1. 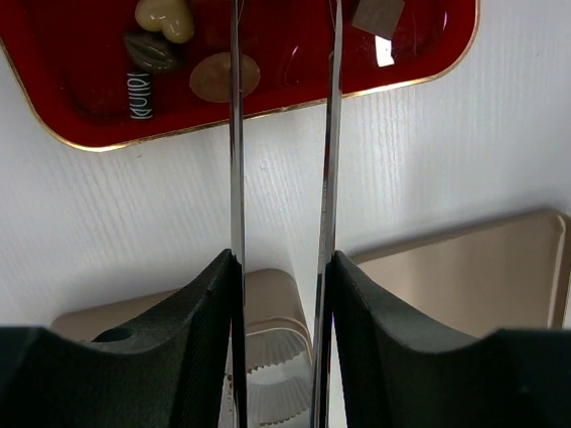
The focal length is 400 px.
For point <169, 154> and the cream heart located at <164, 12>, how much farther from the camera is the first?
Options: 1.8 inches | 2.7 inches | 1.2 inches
1.8 inches
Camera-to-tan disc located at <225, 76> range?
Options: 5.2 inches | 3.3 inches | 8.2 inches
8.2 inches
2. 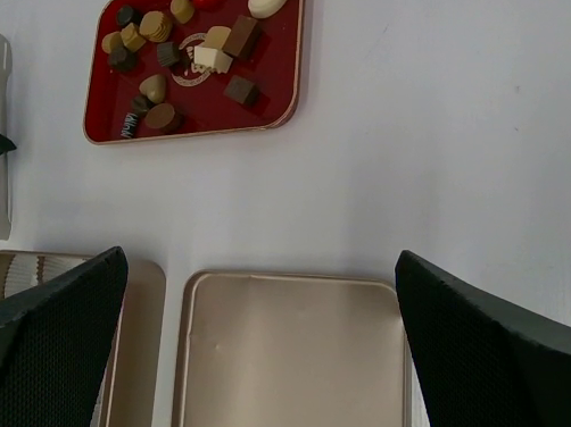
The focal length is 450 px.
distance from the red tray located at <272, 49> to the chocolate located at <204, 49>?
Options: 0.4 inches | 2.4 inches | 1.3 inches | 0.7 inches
2.4 inches
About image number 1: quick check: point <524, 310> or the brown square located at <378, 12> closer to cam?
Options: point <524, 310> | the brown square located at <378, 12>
the brown square located at <378, 12>
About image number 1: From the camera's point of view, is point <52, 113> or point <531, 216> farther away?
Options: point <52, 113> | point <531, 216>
point <531, 216>
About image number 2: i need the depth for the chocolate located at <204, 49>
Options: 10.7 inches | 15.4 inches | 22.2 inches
15.4 inches
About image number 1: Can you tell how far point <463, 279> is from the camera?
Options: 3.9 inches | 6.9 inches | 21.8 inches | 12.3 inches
12.3 inches
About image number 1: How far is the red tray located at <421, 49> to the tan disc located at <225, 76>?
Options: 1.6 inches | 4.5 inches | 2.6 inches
4.5 inches
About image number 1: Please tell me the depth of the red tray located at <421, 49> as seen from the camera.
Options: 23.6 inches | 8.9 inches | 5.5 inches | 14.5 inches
8.9 inches
